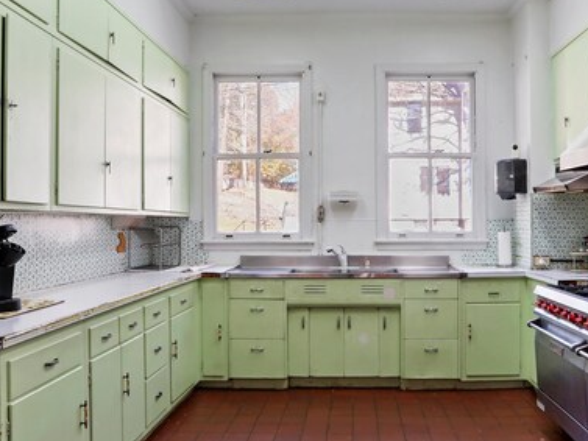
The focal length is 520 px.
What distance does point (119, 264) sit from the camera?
4138 mm

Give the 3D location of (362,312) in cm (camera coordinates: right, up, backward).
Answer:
(54, -72, -399)

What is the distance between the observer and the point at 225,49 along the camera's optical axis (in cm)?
476

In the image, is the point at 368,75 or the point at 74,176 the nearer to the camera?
the point at 74,176

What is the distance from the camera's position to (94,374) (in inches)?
97.2

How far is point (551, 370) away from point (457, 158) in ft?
7.29

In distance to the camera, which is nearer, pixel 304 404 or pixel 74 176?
pixel 74 176

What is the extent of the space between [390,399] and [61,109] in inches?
111

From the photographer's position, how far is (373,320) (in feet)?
13.0

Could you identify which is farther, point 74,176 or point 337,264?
point 337,264

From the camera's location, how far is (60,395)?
2.19 metres

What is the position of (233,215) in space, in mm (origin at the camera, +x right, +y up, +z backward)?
(-539, 41, -4798)

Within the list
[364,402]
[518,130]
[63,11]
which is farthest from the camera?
[518,130]

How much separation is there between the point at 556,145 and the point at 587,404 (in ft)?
7.22

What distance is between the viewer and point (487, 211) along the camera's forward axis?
4.46 meters

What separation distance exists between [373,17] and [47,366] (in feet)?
12.5

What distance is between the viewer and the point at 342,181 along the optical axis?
15.1ft

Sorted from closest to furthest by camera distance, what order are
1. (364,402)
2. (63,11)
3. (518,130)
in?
(63,11) → (364,402) → (518,130)

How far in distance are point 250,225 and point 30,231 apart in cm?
204

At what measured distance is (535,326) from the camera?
10.1 feet

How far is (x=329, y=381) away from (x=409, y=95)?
259 centimetres

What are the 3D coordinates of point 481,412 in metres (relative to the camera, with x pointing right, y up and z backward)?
(1.29, -1.32, -3.41)

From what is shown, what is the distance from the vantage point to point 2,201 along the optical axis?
7.71 feet
